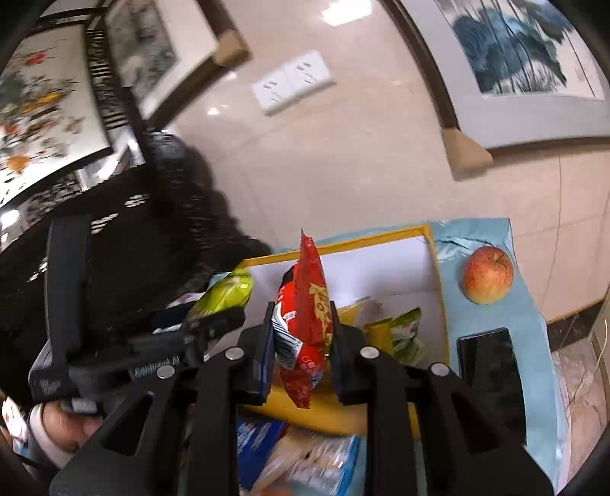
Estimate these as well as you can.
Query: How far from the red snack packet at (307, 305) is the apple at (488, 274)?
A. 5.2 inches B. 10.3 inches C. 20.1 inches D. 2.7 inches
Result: B
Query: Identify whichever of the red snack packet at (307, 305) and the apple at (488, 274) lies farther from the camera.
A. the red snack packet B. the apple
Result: B
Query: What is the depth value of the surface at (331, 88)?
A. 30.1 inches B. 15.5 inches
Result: B
